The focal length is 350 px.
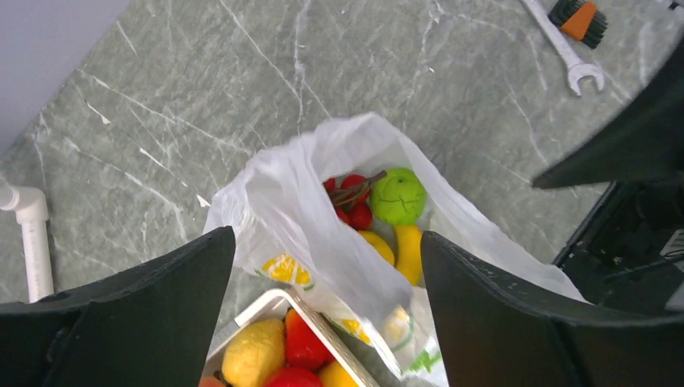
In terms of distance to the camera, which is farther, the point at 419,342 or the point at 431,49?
the point at 431,49

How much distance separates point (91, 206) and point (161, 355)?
0.51 metres

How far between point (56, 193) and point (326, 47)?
0.44 m

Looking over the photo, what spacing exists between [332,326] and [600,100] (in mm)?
468

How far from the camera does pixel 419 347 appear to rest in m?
0.31

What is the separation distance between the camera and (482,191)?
0.46 m

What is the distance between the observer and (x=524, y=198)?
0.46m

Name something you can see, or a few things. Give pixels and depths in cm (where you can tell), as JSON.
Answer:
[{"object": "green round fruit", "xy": [398, 196], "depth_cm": 40.2}, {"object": "banana", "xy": [409, 251], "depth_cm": 43.3}, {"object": "plastic bag", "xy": [306, 201]}]

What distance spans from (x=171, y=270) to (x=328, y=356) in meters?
0.35

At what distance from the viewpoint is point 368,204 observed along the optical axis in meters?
0.44

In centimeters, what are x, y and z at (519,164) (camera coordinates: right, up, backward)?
(23.8, 4.2, -46.1)

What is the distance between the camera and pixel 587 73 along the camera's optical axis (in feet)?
1.51

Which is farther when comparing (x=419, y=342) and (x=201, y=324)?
(x=419, y=342)

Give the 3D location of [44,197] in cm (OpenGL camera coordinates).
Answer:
(-42.1, -0.3, -48.9)

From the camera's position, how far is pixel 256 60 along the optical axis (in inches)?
19.66

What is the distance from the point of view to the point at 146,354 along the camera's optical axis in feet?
0.27

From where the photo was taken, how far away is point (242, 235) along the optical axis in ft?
1.03

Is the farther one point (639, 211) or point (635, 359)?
point (639, 211)
